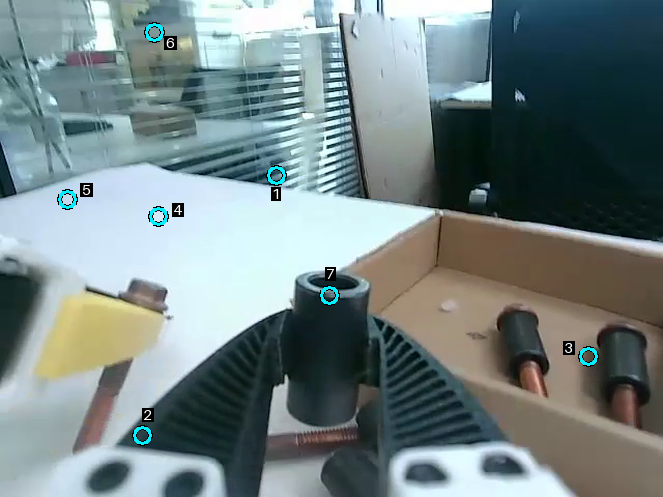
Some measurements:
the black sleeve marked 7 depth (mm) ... 119
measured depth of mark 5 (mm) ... 625
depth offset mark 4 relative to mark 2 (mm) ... 446
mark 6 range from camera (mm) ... 1190
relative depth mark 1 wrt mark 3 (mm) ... 1271
